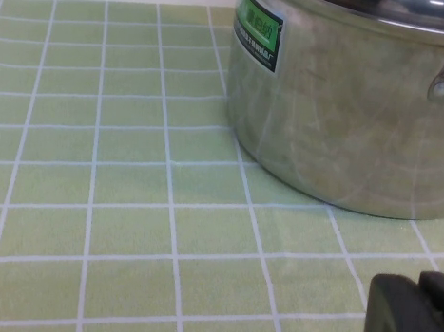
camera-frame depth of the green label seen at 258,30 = 0.346 m.
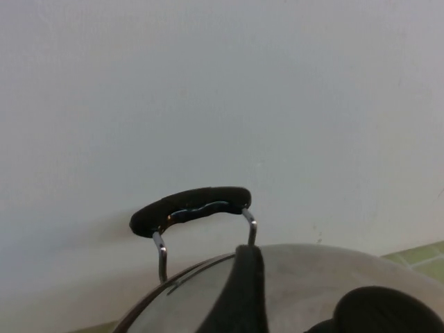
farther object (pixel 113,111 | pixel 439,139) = Pixel 439,139.
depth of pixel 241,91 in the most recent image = 0.319 m.
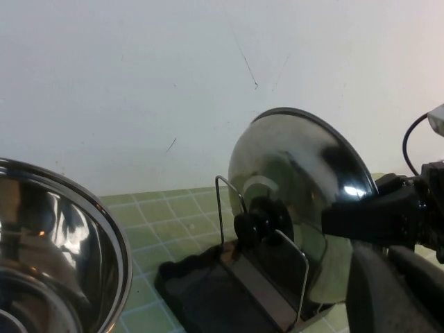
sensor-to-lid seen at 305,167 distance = 0.391 m.
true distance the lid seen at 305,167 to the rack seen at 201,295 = 0.228 m.
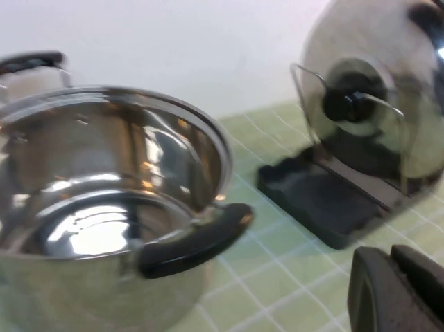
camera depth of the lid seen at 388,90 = 0.418 m.
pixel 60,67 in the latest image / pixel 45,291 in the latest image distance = 0.254 m.
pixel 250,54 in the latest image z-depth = 0.625 m.
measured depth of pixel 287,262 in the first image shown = 0.334 m.
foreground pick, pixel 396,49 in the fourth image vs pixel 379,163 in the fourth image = Pixel 396,49 in the fourth image.
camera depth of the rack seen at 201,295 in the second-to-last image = 0.520 m.
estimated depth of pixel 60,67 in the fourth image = 0.453 m.
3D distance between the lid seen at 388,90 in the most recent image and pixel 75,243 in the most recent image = 0.361 m.
